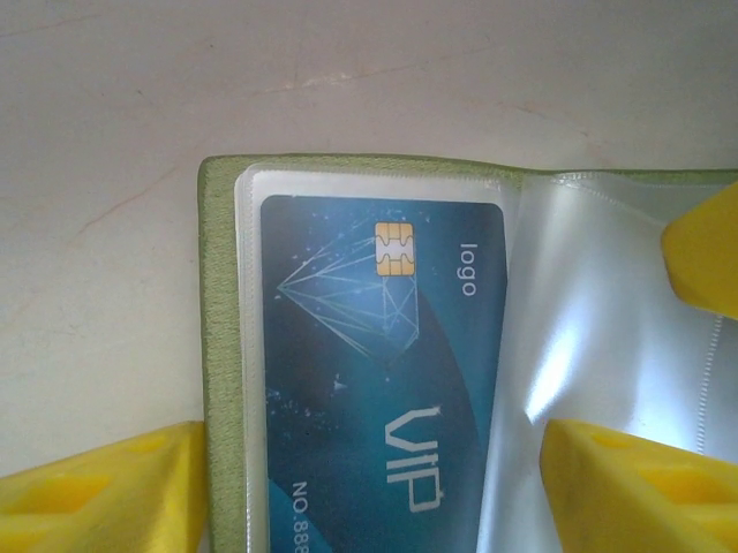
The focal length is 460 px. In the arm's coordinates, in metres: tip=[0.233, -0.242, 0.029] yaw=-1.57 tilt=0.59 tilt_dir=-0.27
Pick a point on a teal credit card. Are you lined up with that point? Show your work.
Teal credit card: at (383, 290)
Spot straight below the gripper: (377, 444)
Error right in the image ≈ 0.001 m
Error up in the image ≈ 0.032 m
Image right, in the arm's axes = (cos(yaw), sin(yaw)) = (cos(-1.57), sin(-1.57)) = (0.001, -1.000)
Image up, in the arm's axes = (-sin(yaw), cos(yaw)) = (1.000, 0.001)
Move = error right * image right + error up * image up = 0.001 * (0.001, -1.000) + 0.032 * (1.000, 0.001) = (0.032, -0.001) m
Goal = tip + move = (0.233, -0.242) + (0.032, -0.001) = (0.265, -0.243) m
Length of the move = sqrt(0.032^2 + (-0.001)^2) = 0.032 m
Lined up (within 0.02 m)? 0.032 >= 0.02, so no
